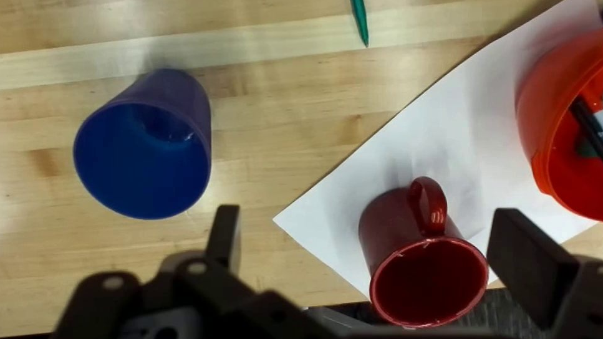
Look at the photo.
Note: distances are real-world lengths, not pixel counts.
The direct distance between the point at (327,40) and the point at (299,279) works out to 23.4 cm.
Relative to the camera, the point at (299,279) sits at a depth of 45.1 cm.
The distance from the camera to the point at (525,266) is 14.1 cm.
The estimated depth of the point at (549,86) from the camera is 30.9 cm.
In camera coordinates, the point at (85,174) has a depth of 26.5 cm.
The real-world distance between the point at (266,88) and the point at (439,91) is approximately 13.5 cm.
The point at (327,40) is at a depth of 34.0 cm.
